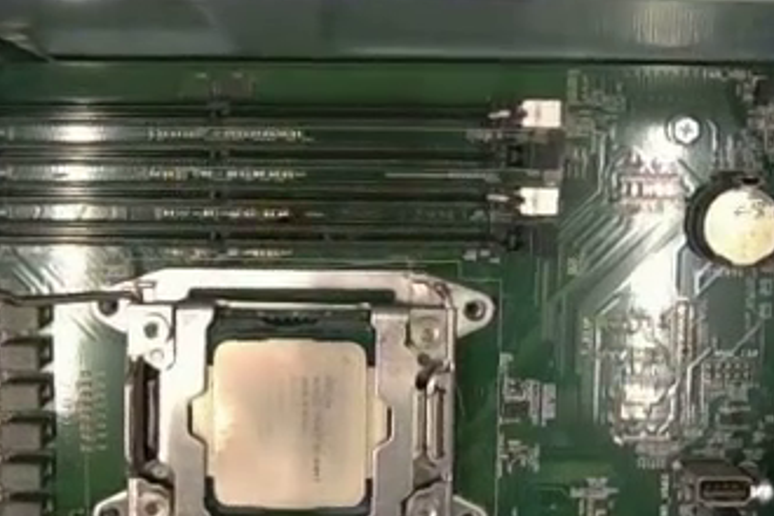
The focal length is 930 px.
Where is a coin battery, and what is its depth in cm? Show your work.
Location: (735, 221)
Edges: (722, 263), (751, 176)
Apparent span = sqrt((751 - 722)**2 + (263 - 176)**2) = 92 px
Actual span ~ 2.3 cm
Distance = focal length * actual span / apparent span = 930 * 2.3 / 92 = 23.2 cm
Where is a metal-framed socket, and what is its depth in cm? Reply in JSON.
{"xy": [174, 423], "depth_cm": 23.8}
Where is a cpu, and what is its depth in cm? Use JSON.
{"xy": [296, 423], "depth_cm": 23.6}
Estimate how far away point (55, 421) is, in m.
0.245
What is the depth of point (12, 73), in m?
0.239
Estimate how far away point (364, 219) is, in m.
0.239
